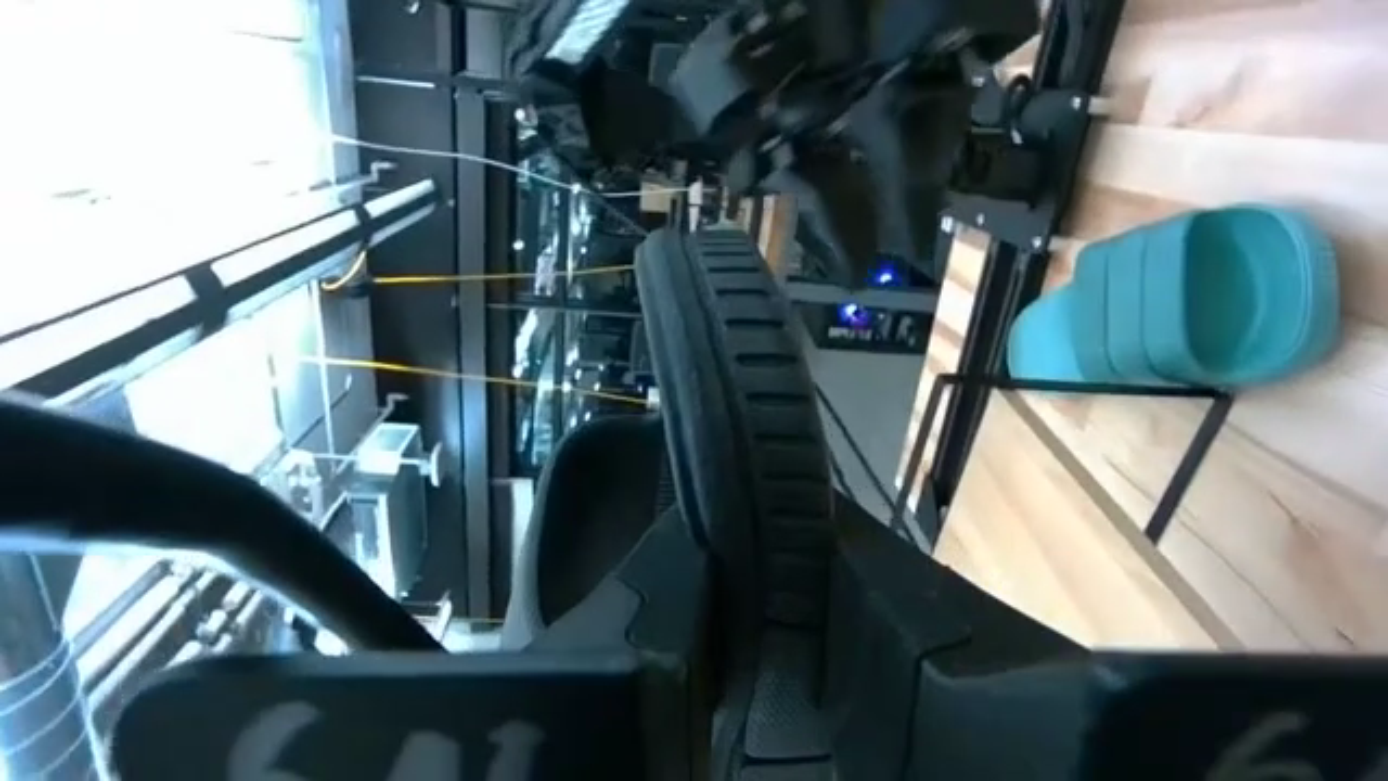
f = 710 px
If the black slide near (x=744, y=434) stays put and the teal slide near (x=1198, y=304) is nudged sideways toward it, is the teal slide near (x=1198, y=304) nudged right or left?
left

Pulled directly away from the camera, would the teal slide near (x=1198, y=304) lead the way ahead of the black slide near (x=744, y=434)?
yes

Suppose the picture is reflected across a vertical line. Would the black slide near (x=744, y=434) then sit to the right or left of the teal slide near (x=1198, y=304)?
right

Moving at the same steady speed straight from the camera, which could the gripper reach first, the black slide near (x=744, y=434) or the teal slide near (x=1198, y=304)?
the black slide

